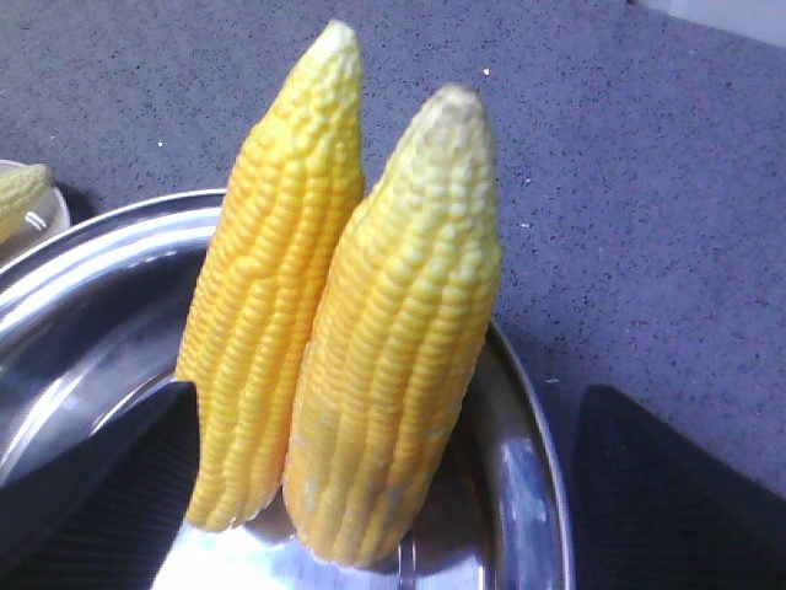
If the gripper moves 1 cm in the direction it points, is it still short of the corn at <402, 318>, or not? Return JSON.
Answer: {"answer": true}
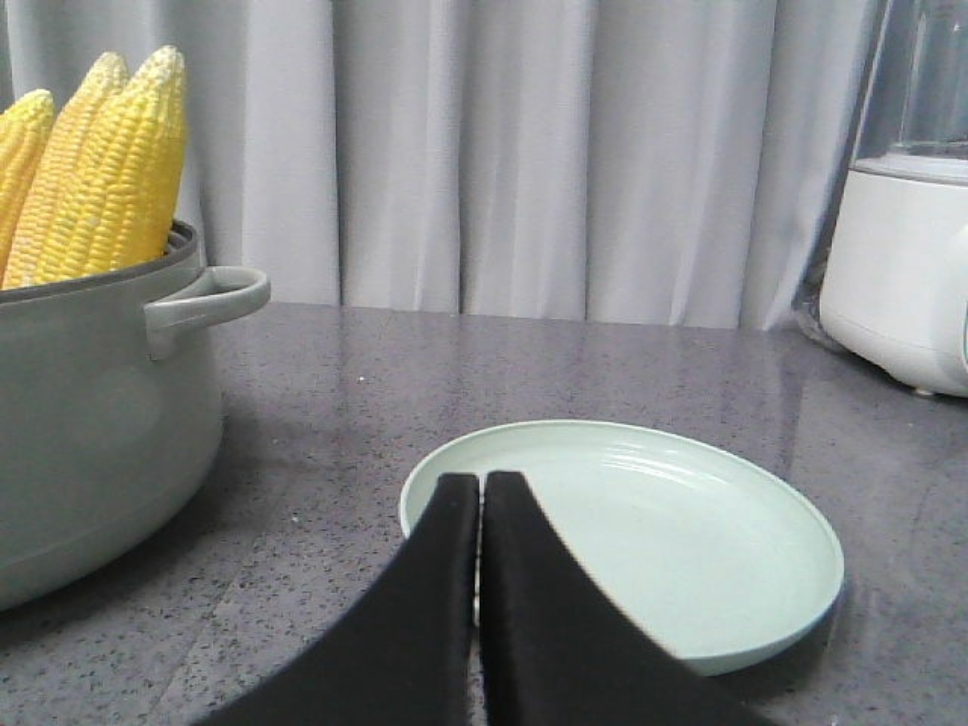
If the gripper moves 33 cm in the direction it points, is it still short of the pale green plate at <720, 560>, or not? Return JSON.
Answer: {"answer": false}
